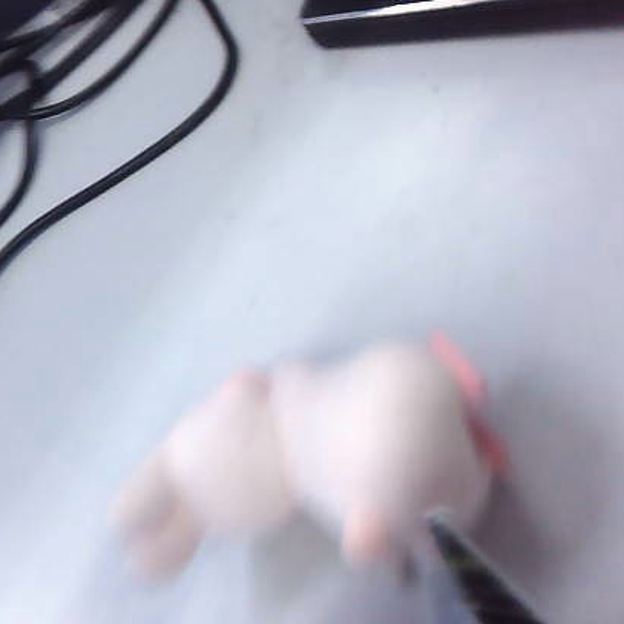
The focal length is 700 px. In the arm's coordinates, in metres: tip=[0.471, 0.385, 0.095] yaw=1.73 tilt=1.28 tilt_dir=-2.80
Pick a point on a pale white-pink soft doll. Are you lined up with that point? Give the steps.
Pale white-pink soft doll: at (377, 439)
Spot straight below the gripper: (318, 613)
Gap right in the image ≈ 0.024 m
Gap up in the image ≈ 0.018 m
Image right, in the arm's axes = (cos(yaw), sin(yaw)) = (cos(1.73), sin(1.73)) = (-0.159, 0.987)
Image up, in the arm's axes = (-sin(yaw), cos(yaw)) = (-0.987, -0.159)
Move = gap right · image right + gap up · image up = 0.024 · (-0.159, 0.987) + 0.018 · (-0.987, -0.159) = (-0.022, 0.021) m
Goal = tip + move = (0.471, 0.385) + (-0.022, 0.021) = (0.449, 0.406) m
Distance to move = √((-0.022)² + 0.021²) = 0.030 m
Lined up (within 0.02 m)? 0.030 ≥ 0.02, so no
